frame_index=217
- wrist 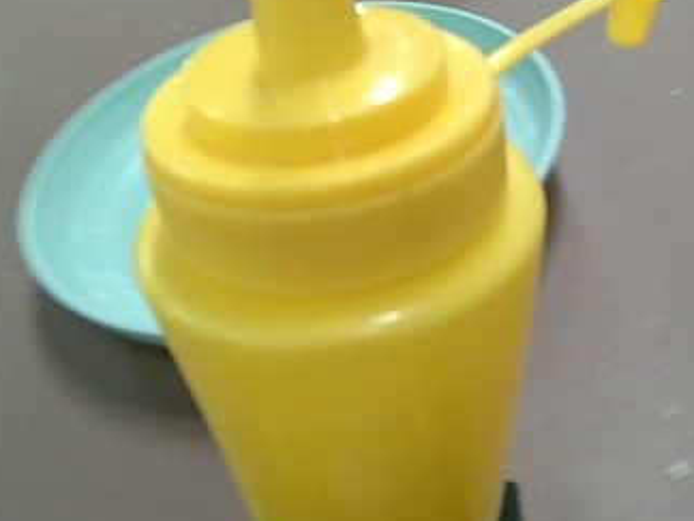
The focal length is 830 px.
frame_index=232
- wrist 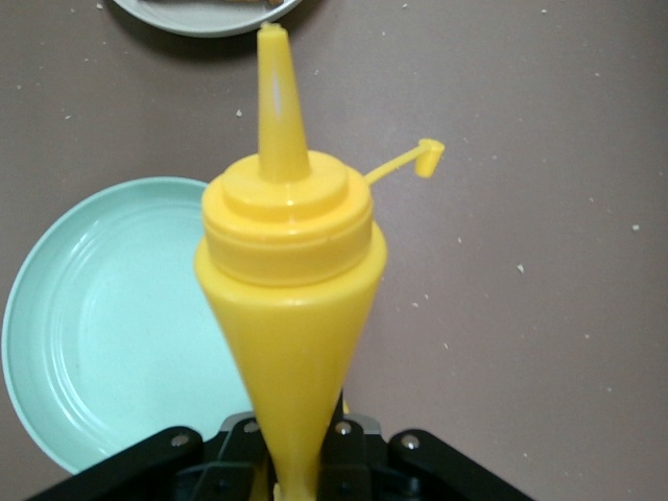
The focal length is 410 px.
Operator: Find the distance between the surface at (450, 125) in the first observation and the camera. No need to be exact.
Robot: Around 7 centimeters.
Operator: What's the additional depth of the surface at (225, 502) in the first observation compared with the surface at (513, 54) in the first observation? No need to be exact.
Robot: Around 3 centimeters.
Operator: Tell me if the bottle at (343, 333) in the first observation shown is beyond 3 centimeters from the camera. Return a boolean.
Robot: True
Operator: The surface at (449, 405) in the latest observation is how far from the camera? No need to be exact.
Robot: Around 27 centimeters.
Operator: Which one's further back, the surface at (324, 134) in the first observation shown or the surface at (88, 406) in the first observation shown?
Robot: The surface at (88, 406) in the first observation shown.
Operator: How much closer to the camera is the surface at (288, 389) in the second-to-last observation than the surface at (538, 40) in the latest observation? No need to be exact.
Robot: 23 centimeters.
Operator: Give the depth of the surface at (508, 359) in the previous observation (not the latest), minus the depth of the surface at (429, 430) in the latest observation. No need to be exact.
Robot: -19 centimeters.
